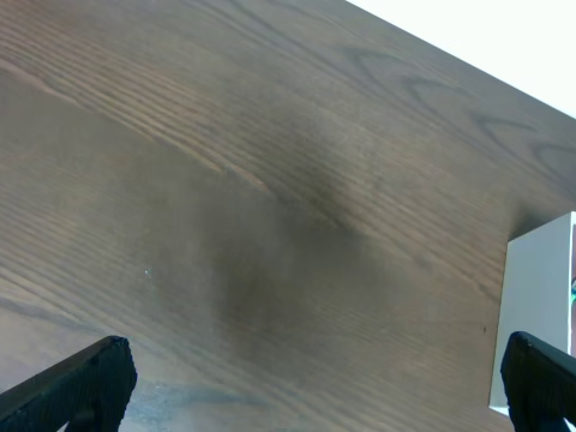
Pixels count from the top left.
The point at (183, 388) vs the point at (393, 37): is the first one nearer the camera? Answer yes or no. yes
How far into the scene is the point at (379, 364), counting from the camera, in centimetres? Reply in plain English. The image puts the point at (379, 364) at a depth of 36.1 cm.
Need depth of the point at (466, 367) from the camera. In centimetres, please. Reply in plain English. From the viewpoint of this photo, the point at (466, 367) is 37.6 cm away.
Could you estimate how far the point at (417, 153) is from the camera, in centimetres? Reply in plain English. The camera depth at the point at (417, 153) is 47.3 cm.
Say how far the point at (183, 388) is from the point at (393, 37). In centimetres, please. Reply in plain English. Taking depth into account, the point at (183, 388) and the point at (393, 37) are 51.5 cm apart.
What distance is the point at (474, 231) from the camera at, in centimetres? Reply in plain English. From where the picture was taken, the point at (474, 231) is about 44.4 cm away.
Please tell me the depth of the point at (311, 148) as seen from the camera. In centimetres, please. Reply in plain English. The camera is separated from the point at (311, 148) by 44.4 cm.
